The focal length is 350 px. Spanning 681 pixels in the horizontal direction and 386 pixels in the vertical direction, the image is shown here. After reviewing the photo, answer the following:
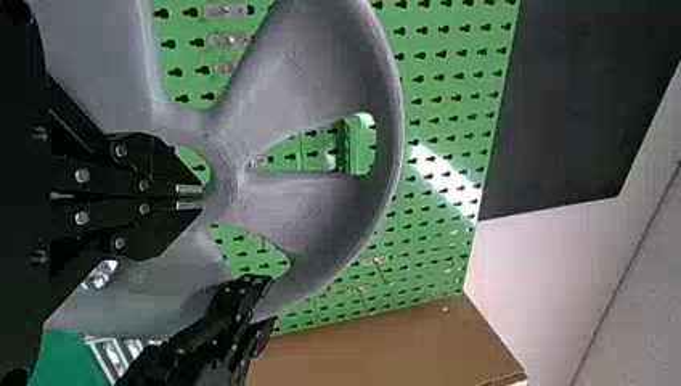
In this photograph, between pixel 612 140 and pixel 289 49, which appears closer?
pixel 289 49

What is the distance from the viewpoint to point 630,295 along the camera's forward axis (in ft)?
4.895

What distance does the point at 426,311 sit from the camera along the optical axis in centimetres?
113.8

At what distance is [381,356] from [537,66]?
0.914 m

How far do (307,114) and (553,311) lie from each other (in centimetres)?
169.0

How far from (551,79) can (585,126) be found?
0.732 feet

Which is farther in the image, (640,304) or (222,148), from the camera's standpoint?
(640,304)

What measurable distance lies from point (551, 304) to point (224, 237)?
139.5cm

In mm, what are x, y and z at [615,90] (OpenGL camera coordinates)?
(793, 300, -986)

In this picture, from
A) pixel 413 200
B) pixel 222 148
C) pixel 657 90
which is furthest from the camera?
pixel 657 90

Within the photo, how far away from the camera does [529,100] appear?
0.940 m

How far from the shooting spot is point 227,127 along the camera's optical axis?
0.195 meters

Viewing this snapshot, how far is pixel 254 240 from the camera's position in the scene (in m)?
0.871

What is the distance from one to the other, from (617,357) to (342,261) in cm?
197.7

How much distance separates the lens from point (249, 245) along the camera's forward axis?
874 mm

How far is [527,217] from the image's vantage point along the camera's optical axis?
1.185 m

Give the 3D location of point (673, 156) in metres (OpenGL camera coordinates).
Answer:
(1.174, 0.136, -1.210)

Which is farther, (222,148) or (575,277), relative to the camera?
(575,277)

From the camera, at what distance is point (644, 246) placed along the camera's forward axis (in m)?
1.401

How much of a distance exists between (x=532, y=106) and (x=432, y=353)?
2.518ft

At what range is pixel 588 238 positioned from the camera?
1.318 meters

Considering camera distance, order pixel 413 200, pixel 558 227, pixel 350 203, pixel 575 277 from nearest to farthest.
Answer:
pixel 350 203 < pixel 413 200 < pixel 558 227 < pixel 575 277

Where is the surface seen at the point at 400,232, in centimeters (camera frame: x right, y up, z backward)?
(17.1, -10.3, -96.9)
